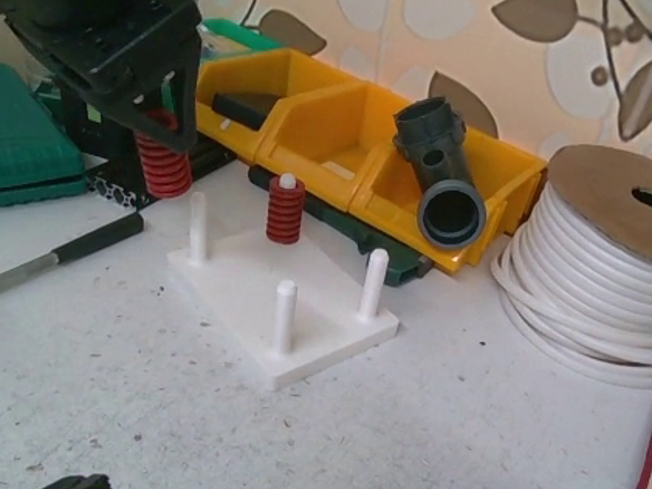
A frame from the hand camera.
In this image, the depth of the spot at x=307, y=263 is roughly 51.0 centimetres.
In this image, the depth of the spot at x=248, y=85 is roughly 71.0 centimetres.
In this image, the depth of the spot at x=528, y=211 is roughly 60.9 centimetres.
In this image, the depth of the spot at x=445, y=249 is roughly 50.1 centimetres.
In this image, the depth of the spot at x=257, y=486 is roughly 34.5 centimetres.
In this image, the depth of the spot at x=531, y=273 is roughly 48.6 centimetres.
